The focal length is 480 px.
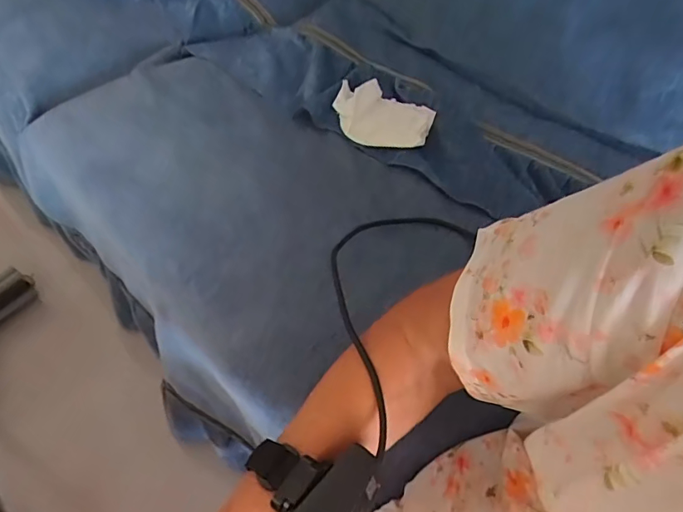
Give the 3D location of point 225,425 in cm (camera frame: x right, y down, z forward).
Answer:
(-13.6, 20.0, 56.8)

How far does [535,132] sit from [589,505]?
0.501 metres

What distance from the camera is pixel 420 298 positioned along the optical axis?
1.169ft

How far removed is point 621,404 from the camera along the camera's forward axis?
216 mm

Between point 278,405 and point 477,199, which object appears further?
point 477,199

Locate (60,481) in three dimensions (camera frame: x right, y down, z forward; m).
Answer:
(-0.484, 0.388, 0.830)

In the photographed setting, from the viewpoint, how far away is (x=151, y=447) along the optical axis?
880 mm

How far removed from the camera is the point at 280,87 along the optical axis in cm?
62.1

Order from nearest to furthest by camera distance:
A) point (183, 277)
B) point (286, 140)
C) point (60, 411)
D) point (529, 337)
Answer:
1. point (529, 337)
2. point (183, 277)
3. point (286, 140)
4. point (60, 411)

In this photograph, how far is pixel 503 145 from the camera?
0.598 m

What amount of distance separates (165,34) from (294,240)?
18.54 inches

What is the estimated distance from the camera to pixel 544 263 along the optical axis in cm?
23.2

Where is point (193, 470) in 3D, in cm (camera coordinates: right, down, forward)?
(-27.4, 39.7, 89.2)

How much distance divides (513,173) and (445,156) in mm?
80

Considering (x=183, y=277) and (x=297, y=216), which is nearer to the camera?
(x=183, y=277)

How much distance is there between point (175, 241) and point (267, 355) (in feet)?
0.493

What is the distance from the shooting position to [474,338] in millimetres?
280

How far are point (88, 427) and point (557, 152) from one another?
871 mm

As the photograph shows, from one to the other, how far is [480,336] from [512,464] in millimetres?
133

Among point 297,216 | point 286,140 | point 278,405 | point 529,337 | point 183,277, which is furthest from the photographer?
point 286,140

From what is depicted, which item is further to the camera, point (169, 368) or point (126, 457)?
point (126, 457)

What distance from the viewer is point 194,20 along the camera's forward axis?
740mm

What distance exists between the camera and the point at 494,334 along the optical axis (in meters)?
0.264
